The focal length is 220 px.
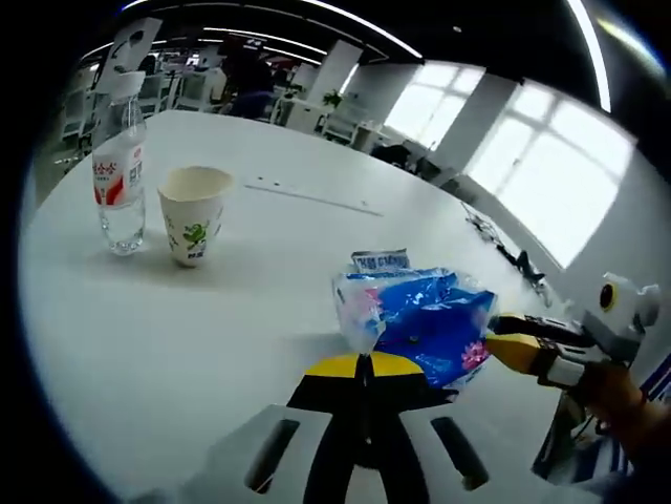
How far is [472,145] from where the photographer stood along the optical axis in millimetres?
2314

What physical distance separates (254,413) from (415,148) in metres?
2.953

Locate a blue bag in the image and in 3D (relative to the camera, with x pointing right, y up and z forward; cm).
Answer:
[420,320], at (4.3, -4.2, 14.4)

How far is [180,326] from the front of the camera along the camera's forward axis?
0.134 metres

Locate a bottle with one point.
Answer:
[118, 168]

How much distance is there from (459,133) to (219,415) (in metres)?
3.358

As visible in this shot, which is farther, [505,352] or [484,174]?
[484,174]

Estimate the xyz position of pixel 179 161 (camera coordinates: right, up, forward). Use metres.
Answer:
(-0.335, 0.185, 0.286)

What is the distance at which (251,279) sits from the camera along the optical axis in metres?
0.205

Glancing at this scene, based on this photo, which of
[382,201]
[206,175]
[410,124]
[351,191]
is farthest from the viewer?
[410,124]

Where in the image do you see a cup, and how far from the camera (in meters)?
(192, 213), 0.138 meters

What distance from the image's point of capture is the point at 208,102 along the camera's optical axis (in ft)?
4.493

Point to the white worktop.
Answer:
(157, 326)

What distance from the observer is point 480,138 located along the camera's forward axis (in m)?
2.189

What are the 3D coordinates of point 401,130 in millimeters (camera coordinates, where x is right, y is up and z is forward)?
(794, 2352, 3528)

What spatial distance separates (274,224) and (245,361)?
0.632 ft

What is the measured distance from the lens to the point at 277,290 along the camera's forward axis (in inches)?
8.36

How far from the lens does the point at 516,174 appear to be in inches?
74.03

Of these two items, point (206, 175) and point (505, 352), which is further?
point (206, 175)

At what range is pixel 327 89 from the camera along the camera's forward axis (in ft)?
13.680

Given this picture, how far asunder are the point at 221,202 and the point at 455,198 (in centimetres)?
140.1
